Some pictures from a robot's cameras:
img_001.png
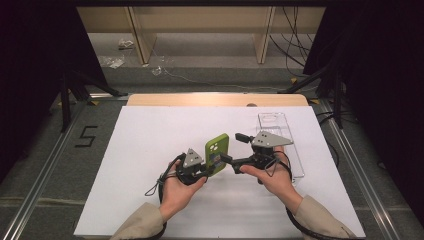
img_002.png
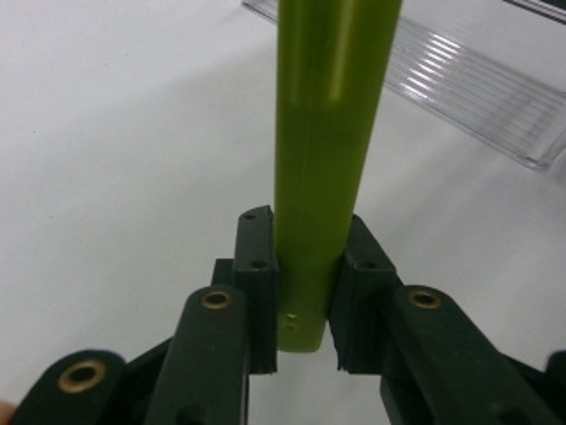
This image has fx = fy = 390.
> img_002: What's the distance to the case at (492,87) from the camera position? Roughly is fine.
about 11 in
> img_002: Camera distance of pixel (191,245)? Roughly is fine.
about 7 in
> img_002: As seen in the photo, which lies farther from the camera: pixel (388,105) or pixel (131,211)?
pixel (388,105)
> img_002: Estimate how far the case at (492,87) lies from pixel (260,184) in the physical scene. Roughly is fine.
about 8 in
